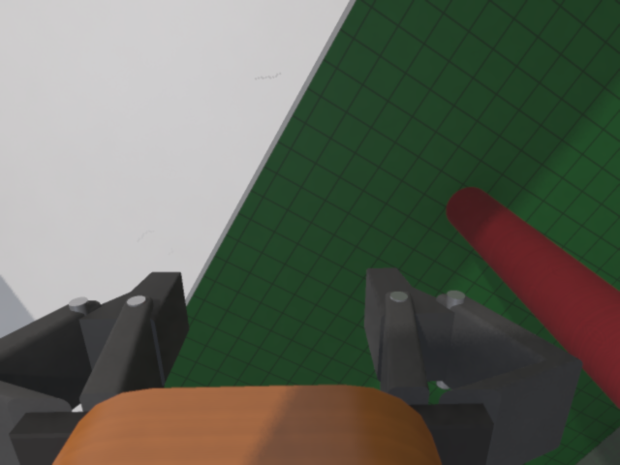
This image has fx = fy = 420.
Compare the depth of the point at x=271, y=312 and the point at x=389, y=71. Which is farther? the point at x=271, y=312
Could you work out the distance between the point at x=389, y=71 and the point at x=425, y=109? 0.098 m
quick q: the point at x=116, y=256 farther from cam than the point at x=177, y=62? Return a boolean. true
what depth is the point at x=557, y=19 at 0.715 m
Depth of the point at x=425, y=109 from the viewer? 0.768 m
How far does the camera sit from the point at x=331, y=377? 1.013 m
